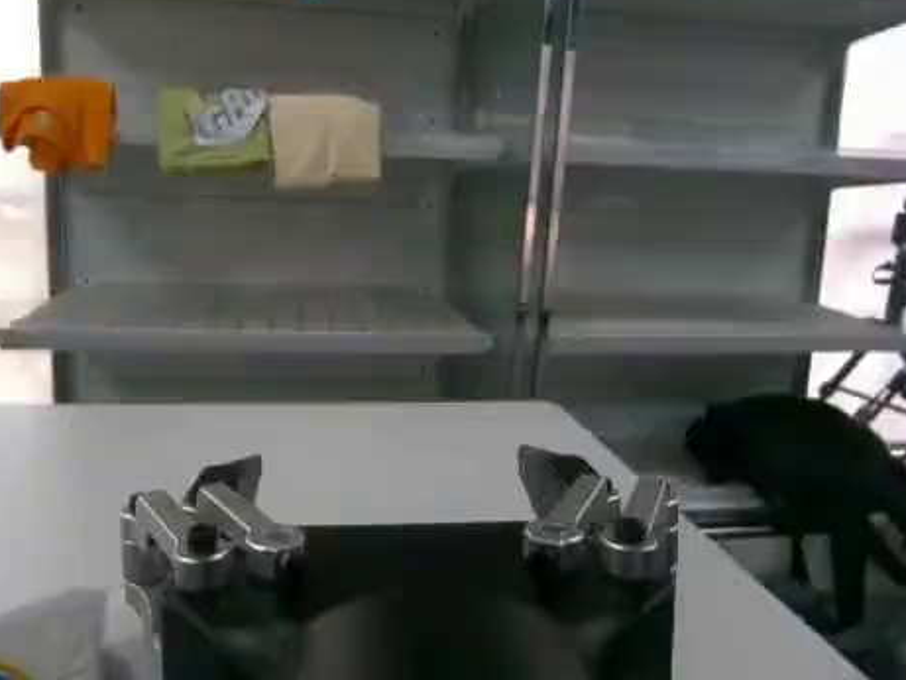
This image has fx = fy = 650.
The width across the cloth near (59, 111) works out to 18.3 cm.
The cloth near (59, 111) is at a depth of 106.5 cm.
